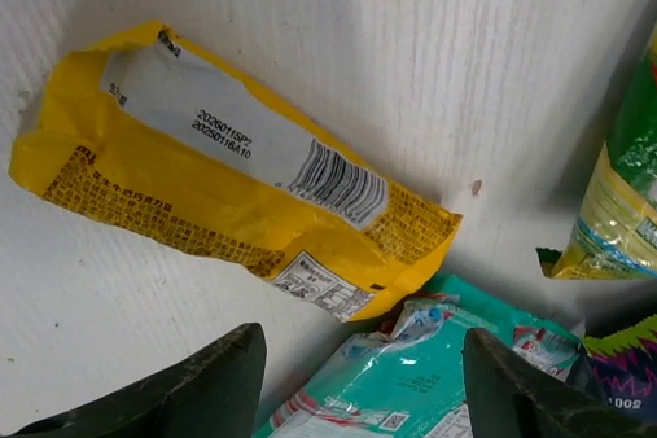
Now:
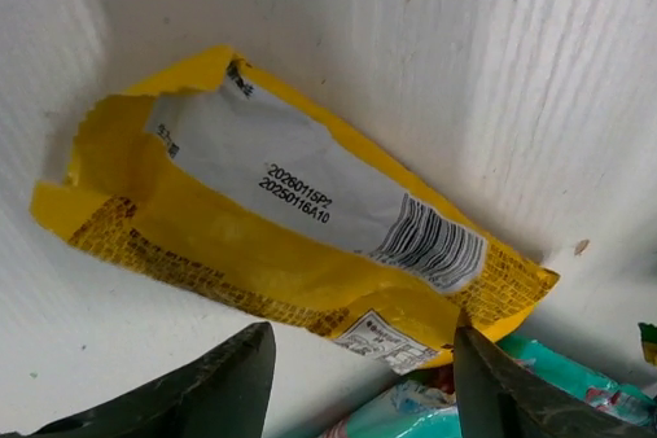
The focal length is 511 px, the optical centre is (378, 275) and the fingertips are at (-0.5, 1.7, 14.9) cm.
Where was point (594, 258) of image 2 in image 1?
[489, 197]
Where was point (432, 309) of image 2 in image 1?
[355, 247]
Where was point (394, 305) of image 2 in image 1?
[321, 244]
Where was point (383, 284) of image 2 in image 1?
[310, 225]
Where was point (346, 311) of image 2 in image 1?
[282, 254]
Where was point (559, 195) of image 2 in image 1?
[445, 139]
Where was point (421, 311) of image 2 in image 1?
[345, 248]
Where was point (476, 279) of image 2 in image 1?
[384, 212]
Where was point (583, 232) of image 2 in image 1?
[474, 173]
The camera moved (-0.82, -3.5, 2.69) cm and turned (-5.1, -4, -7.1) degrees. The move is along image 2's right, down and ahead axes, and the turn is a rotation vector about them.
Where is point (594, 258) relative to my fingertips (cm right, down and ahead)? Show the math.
Same point in image 1: (489, 197)
Lens distortion: small
Corrected for the turn = (489, 197) rotated by (5.1, 4, 7.1) degrees = (541, 165)
Shift in y = 165 - 258 = -93 px
Pixels from centre = 165 - 275 = -110 px
Depth = (focal length · move down - pixels from centre · move ahead) / shift = (511 · (-3.5) - (-110) · 2.69) / (-93) = (-1788.5 - (-295.9)) / (-93) = -1492.6 / (-93) = 16.0 cm
Right of the camera = (x - centre x) · depth / focal length = (594 - 378) · 16.0 / 511 = 6.8 cm
Down from the camera = (y - centre y) · depth / focal length = (258 - 275) · 16.0 / 511 = -0.5 cm
From the fingertips = (right, down, depth) - fingertips = (6.8, -0.5, 16.0) - (-0.5, 1.7, 14.9) = (7.3, -2.2, 1.1) cm
Between the fingers? no
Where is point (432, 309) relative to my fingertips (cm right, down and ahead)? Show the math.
Same point in image 1: (355, 247)
Lens distortion: small
Corrected for the turn = (355, 247) rotated by (5.1, 4, 7.1) degrees = (397, 201)
Shift in y = 201 - 309 = -108 px
Pixels from centre = 201 - 275 = -74 px
Depth = (focal length · move down - pixels from centre · move ahead) / shift = (511 · (-3.5) - (-74) · 2.69) / (-108) = (-1788.5 - (-199.06)) / (-108) = -1589.44 / (-108) = 14.7 cm
Right of the camera = (x - centre x) · depth / focal length = (432 - 378) · 14.7 / 511 = 1.6 cm
Down from the camera = (y - centre y) · depth / focal length = (309 - 275) · 14.7 / 511 = 1.0 cm
From the fingertips = (right, down, depth) - fingertips = (1.6, 1.0, 14.7) - (-0.5, 1.7, 14.9) = (2.1, -0.7, -0.2) cm
Between the fingers? maybe
